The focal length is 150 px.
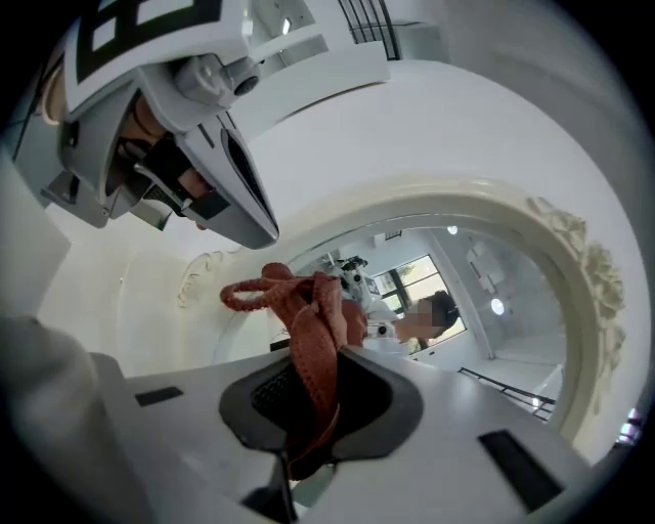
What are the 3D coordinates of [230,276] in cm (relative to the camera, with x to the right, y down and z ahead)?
(-14.5, 1.8, 21.0)

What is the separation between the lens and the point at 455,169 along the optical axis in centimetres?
14.6

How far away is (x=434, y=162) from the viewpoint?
0.539 ft

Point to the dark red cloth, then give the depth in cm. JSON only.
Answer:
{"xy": [311, 347], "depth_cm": 8.0}

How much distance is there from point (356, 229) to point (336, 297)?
11.1cm

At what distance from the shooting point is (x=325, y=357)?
0.079m

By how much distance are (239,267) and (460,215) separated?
0.977 ft

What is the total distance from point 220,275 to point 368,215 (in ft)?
0.781

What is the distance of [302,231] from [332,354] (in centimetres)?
14.5

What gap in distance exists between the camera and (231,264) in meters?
0.218

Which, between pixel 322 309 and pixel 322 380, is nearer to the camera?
pixel 322 380

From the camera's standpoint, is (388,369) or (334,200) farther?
(334,200)

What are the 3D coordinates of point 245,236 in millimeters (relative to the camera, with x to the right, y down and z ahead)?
(-57, -19, 99)

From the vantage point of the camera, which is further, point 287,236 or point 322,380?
point 287,236

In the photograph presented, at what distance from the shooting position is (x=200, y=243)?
0.304 metres

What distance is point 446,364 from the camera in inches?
160.16

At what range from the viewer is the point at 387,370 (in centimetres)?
6.1

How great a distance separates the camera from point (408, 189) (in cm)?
15.4
